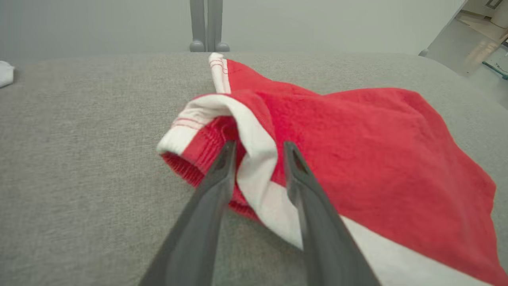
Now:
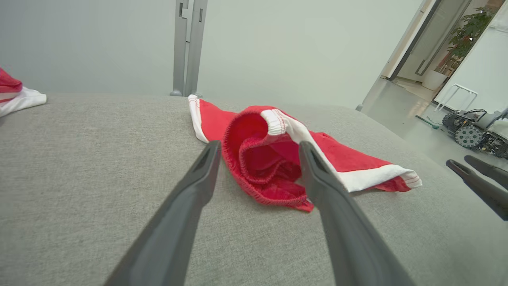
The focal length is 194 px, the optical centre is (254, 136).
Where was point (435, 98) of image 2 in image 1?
[507, 39]
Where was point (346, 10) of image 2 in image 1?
out of view
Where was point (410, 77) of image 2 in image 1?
[478, 11]
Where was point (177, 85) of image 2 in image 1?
[197, 34]
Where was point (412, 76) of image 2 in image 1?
[480, 10]
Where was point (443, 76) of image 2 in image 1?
out of view
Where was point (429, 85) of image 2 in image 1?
[500, 22]
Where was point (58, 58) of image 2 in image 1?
[51, 10]
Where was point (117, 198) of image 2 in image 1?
[105, 268]
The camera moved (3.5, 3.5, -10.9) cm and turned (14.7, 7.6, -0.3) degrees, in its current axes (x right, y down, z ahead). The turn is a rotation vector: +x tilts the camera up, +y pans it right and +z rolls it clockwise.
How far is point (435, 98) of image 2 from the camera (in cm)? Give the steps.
In image 1: (507, 39)
Lens distortion: too large to triangulate
Estimated depth ≈ 304.4 cm
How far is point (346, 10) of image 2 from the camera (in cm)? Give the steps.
In image 1: out of view, so can't triangulate
Estimated depth ≈ 72.7 cm
